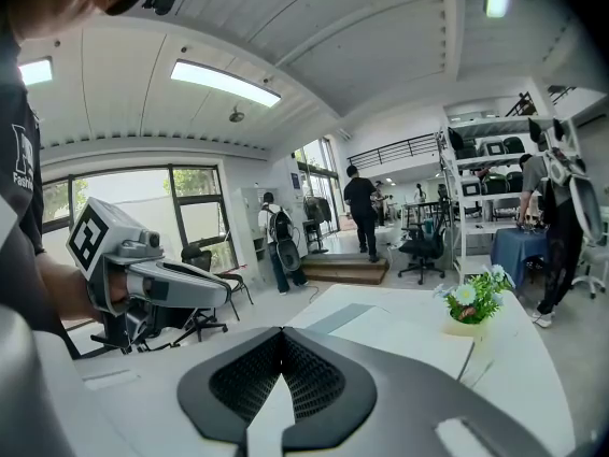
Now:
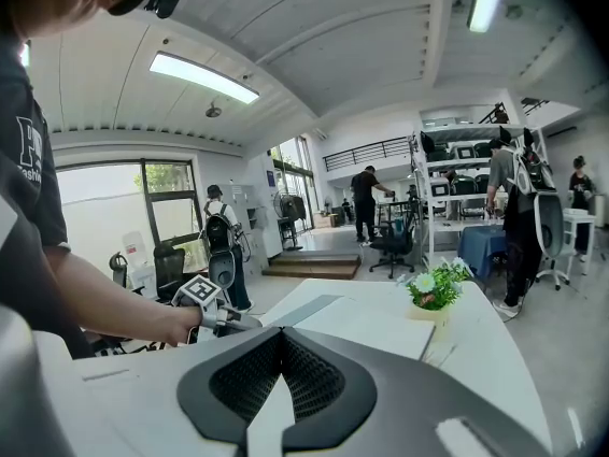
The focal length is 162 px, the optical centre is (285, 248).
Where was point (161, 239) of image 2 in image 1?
[189, 241]
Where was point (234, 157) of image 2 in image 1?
[258, 161]
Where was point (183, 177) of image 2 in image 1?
[210, 182]
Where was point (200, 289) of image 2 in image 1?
moved
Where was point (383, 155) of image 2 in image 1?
[409, 153]
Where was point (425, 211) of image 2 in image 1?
[456, 212]
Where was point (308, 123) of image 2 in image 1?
[331, 123]
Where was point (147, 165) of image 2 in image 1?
[175, 170]
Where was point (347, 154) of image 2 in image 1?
[372, 154]
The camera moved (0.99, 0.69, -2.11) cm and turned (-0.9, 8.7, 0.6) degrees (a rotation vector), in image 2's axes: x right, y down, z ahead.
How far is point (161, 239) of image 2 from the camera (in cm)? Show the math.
Match in image 1: (189, 241)
Lens distortion: too large to triangulate
Depth by eye ≈ 244.0 cm
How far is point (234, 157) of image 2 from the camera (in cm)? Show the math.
Match in image 1: (258, 161)
Lens distortion: too large to triangulate
Depth by eye ≈ 334.1 cm
